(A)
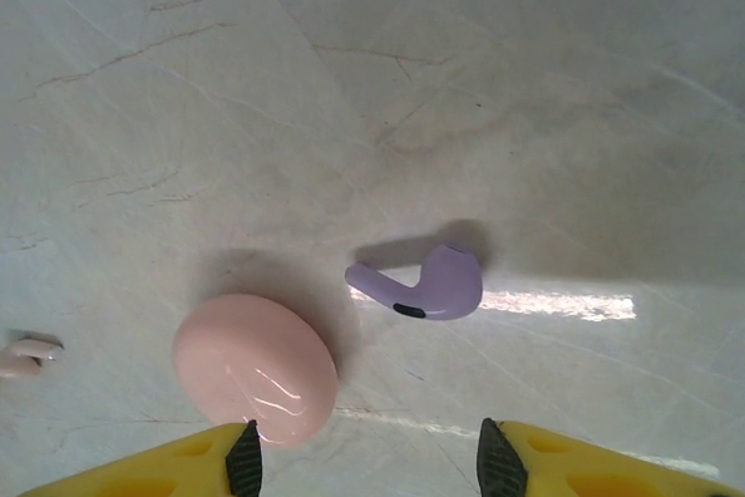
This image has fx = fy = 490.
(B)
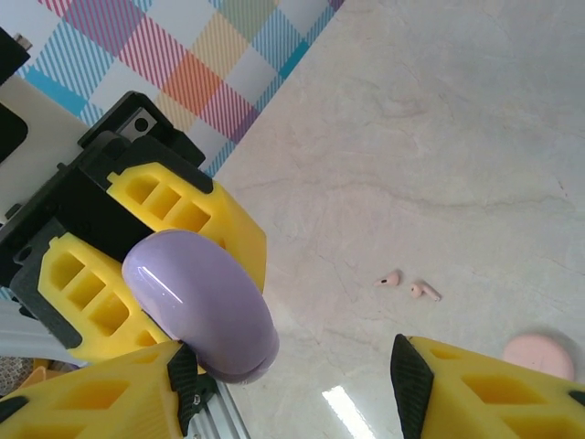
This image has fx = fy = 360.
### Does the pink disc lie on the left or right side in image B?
Right

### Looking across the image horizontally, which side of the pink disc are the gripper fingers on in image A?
Right

